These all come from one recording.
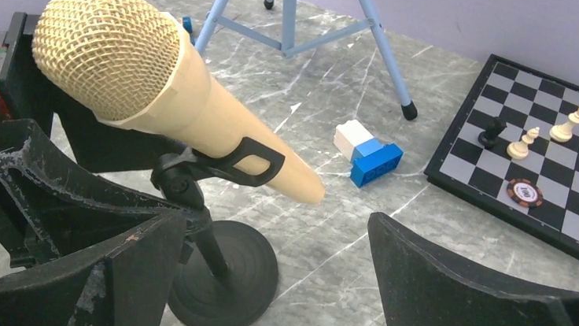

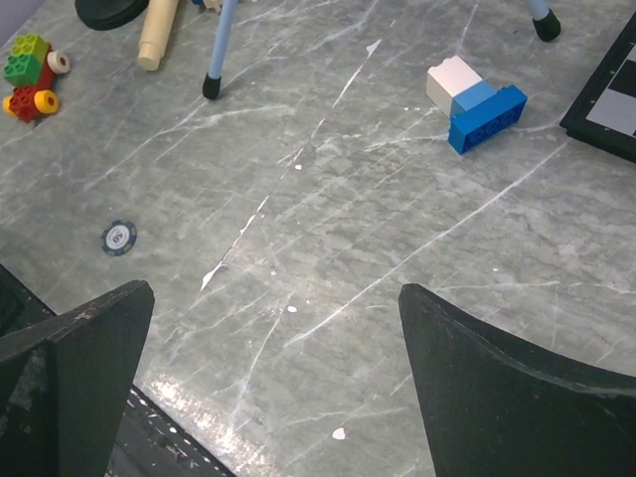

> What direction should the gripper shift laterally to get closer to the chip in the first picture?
right
